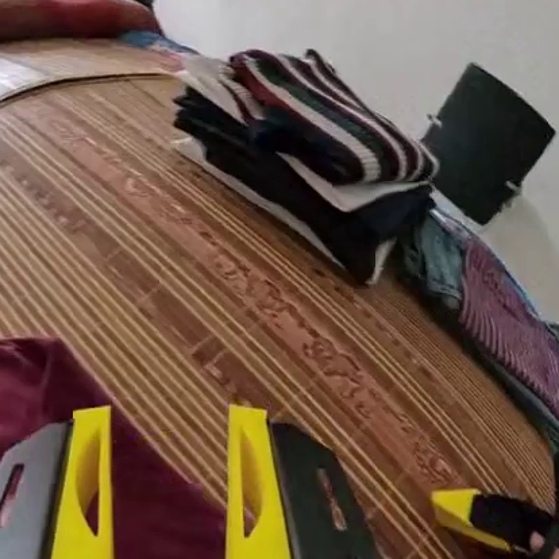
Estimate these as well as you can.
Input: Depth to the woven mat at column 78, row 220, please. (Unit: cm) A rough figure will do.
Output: about 42 centimetres
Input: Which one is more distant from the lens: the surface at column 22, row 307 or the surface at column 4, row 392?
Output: the surface at column 22, row 307
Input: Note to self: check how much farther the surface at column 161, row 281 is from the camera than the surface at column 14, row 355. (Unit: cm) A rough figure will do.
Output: about 14 centimetres
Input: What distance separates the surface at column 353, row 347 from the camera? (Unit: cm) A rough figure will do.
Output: about 43 centimetres
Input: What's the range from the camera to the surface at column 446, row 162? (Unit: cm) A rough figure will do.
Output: about 219 centimetres
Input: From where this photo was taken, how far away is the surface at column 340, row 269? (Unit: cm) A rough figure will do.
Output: about 54 centimetres
